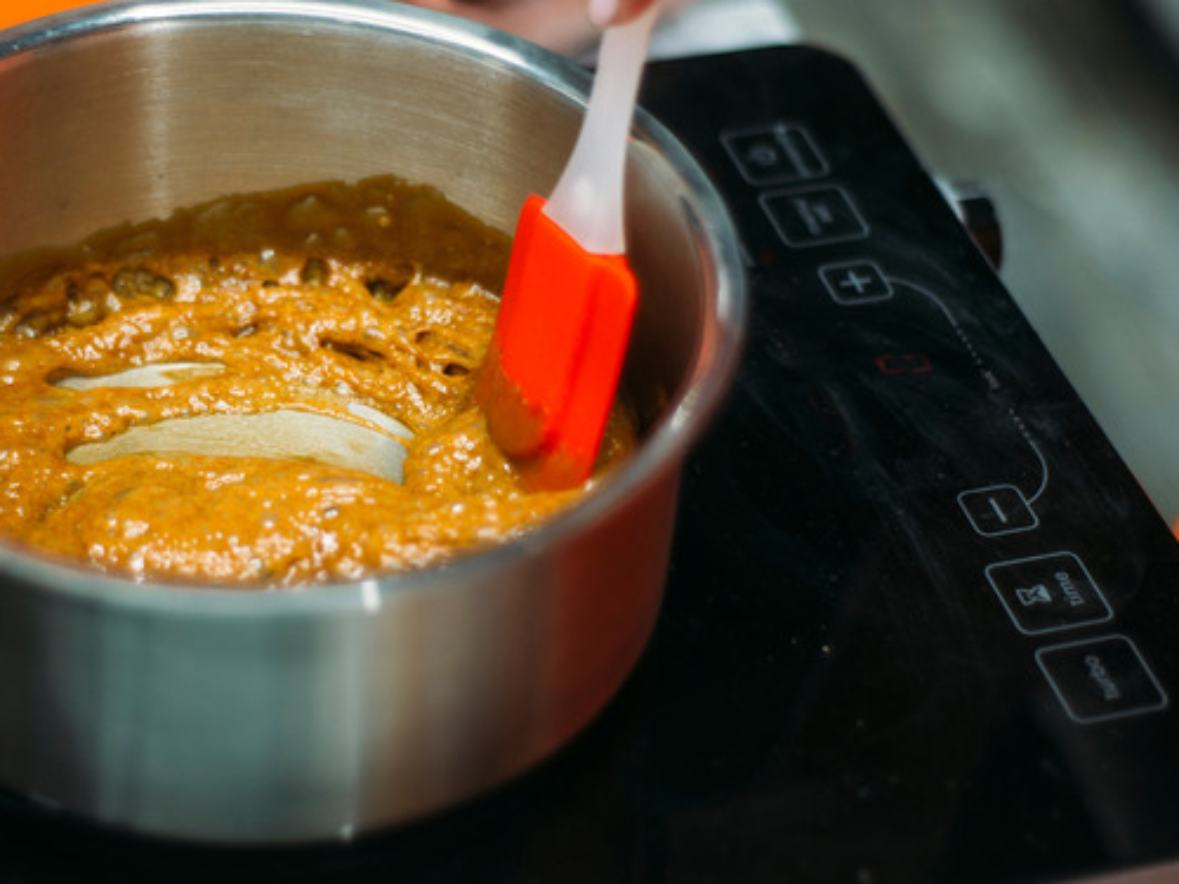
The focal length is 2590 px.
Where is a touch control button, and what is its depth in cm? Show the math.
Location: (1048, 592)
Endpoints: (984, 574), (1109, 607)
Size in pixels = √((1109 − 984)² + (607 − 574)²) = 129 px
Physical size ≈ 2.4 cm
Depth = focal length × physical size / size in pixels = 2590 × 2.4 / 129 = 48.2 cm
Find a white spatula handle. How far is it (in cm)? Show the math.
Location: (604, 142)
Endpoints: (583, 248), (654, 3)
Size in pixels = √((654 − 583)² + (248 − 3)²) = 255 px
Physical size ≈ 4.6 cm
Depth = focal length × physical size / size in pixels = 2590 × 4.6 / 255 = 46.7 cm
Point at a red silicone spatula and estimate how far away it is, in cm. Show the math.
Location: (571, 288)
Endpoints: (534, 486), (623, 24)
Size in pixels = √((623 − 534)² + (486 − 24)²) = 470 px
Physical size ≈ 8.7 cm
Depth = focal length × physical size / size in pixels = 2590 × 8.7 / 470 = 47.9 cm
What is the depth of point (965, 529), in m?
0.493
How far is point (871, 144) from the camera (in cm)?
58.3
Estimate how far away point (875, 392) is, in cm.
52.2
